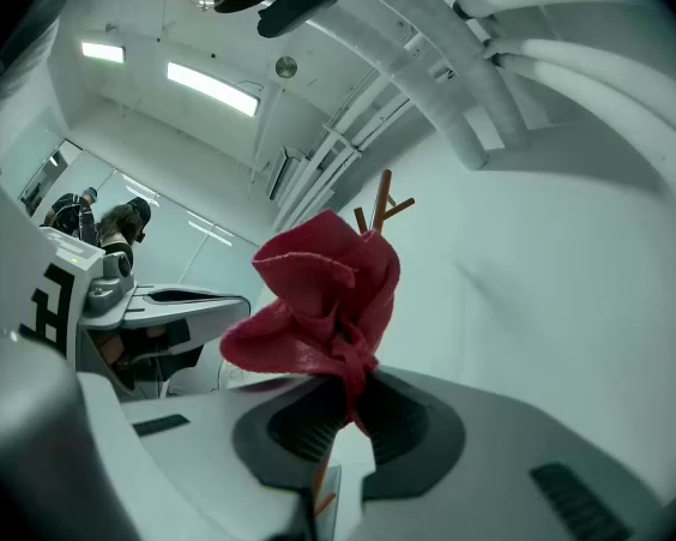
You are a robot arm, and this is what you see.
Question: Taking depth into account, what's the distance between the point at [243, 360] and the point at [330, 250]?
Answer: 7.7 cm

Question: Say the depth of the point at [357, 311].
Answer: 9.9 cm

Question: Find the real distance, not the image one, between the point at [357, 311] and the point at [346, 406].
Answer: 5.7 cm

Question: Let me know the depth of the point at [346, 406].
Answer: 8.9 cm

